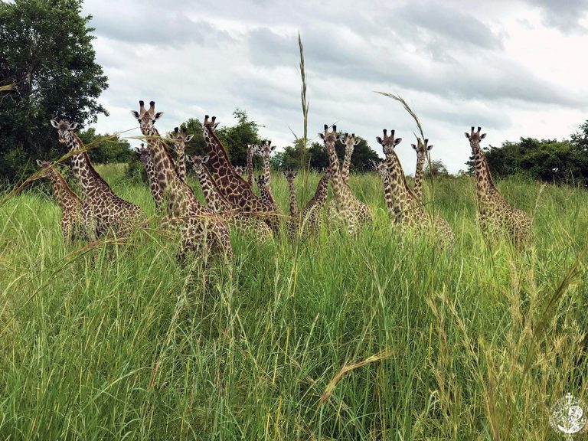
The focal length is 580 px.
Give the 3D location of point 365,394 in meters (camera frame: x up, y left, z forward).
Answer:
(-0.84, -0.34, 2.81)

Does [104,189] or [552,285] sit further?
[104,189]

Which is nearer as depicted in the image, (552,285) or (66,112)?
(552,285)

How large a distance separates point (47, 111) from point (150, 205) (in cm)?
1106

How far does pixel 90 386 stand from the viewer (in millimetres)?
2393

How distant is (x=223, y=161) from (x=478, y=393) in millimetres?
3960

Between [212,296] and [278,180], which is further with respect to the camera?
[278,180]

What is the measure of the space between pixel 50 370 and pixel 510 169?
1564 cm

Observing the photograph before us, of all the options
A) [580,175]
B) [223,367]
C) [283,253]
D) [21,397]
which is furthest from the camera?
[580,175]

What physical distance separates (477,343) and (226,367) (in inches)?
56.1

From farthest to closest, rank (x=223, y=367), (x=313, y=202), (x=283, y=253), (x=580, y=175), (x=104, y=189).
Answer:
(x=580, y=175) > (x=313, y=202) > (x=104, y=189) > (x=283, y=253) > (x=223, y=367)

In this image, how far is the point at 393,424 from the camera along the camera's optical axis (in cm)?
272

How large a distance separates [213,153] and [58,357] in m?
3.75

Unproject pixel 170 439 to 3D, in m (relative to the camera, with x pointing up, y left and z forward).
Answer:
(-0.91, 0.51, 2.42)

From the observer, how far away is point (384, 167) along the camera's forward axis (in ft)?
22.5

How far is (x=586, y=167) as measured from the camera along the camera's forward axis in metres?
17.7

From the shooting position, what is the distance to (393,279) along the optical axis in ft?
11.2

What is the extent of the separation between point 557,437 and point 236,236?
10.8 ft

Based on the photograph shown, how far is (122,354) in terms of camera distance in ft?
9.04

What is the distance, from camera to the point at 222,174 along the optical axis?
6.07 meters

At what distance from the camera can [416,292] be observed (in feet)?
10.5

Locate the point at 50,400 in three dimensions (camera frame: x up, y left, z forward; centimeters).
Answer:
(-68, 93, 223)

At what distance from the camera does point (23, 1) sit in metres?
17.2
